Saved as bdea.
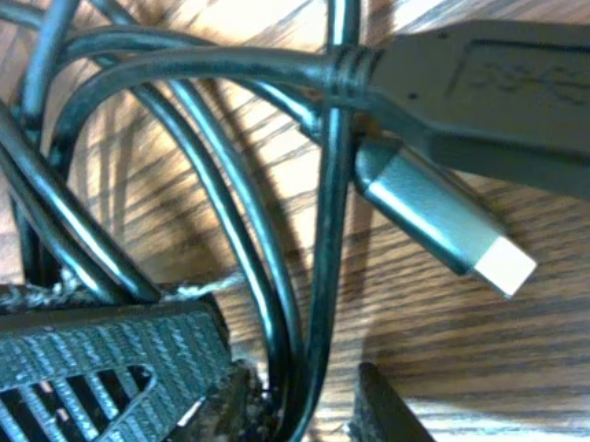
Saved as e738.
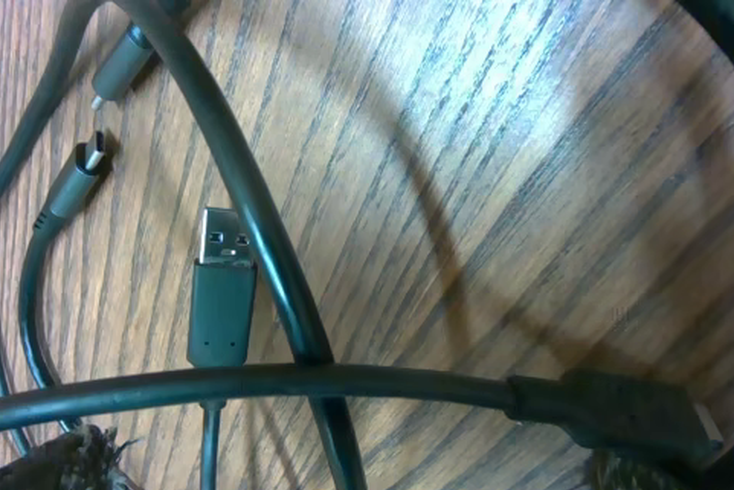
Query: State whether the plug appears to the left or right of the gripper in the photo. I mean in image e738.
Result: left
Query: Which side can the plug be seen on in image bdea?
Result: right
